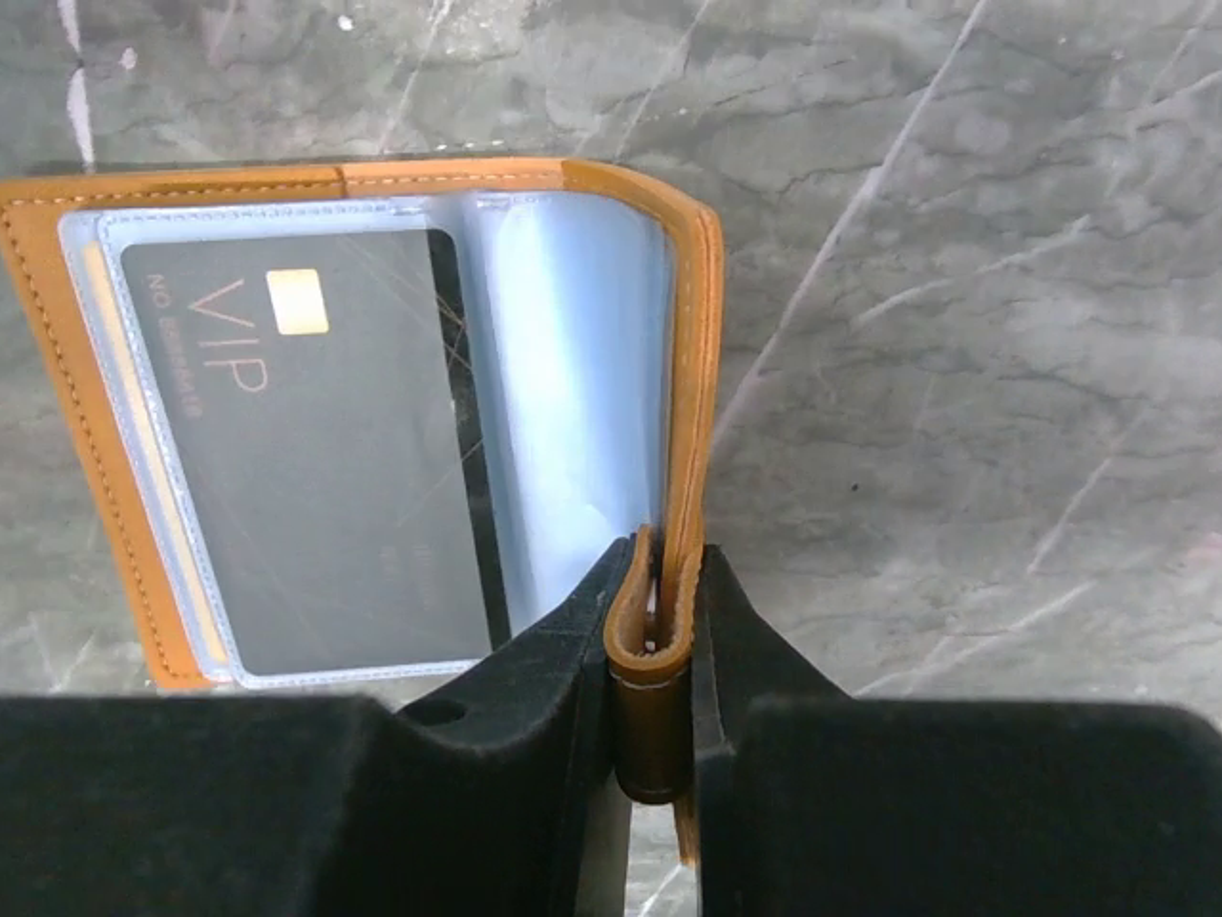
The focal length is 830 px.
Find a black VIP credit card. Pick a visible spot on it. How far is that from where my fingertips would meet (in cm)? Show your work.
Where the fingertips would meet: at (666, 559), depth ≈ 14.9 cm
Black VIP credit card: at (298, 325), depth ≈ 14.9 cm
Ahead = object depth - fingertip depth = 14.9 - 14.9 = 0.0 cm
Right of the fingertips ≈ -6.6 cm
Down from the fingertips ≈ -4.2 cm
Total distance = sqrt(ahead^2 + right^2 + down^2) = sqrt(0.0^2 + (-6.6)^2 + (-4.2)^2) = 7.8 cm
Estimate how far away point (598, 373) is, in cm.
14.7
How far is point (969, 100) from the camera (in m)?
0.14
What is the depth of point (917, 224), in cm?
15.2
